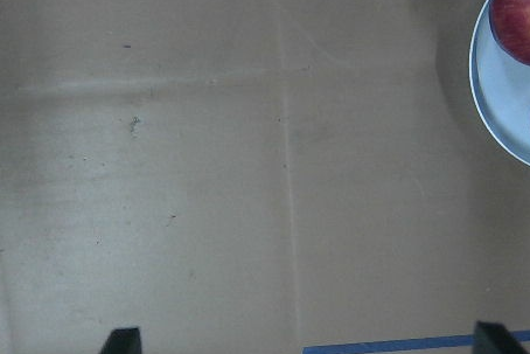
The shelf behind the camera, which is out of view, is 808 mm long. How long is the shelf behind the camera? 808 mm
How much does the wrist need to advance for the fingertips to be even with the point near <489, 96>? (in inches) 11.0
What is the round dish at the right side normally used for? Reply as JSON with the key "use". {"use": "holding or serving food"}
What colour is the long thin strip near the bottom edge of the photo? Dark blue
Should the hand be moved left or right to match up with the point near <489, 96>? right
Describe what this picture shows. A mostly bare, brownish-grey surface with creases and dark specks is seen from above, with a pale blue dish holding a round red item at the top right, a blue strip along the bottom and dark gripper tips at the lower edge.
